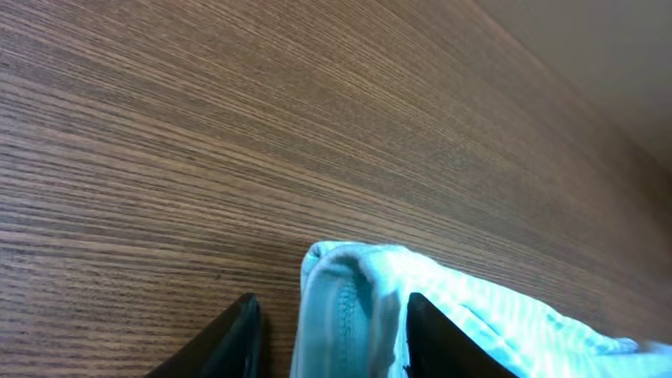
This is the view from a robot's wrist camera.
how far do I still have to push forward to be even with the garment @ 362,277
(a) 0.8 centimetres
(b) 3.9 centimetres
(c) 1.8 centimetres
(c) 1.8 centimetres
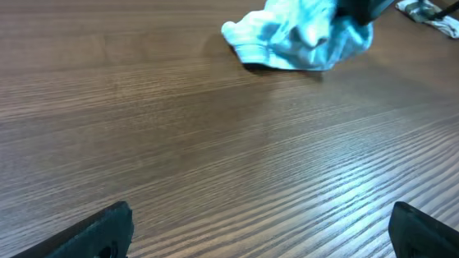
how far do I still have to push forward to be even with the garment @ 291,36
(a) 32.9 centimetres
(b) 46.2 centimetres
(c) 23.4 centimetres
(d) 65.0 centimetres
(c) 23.4 centimetres
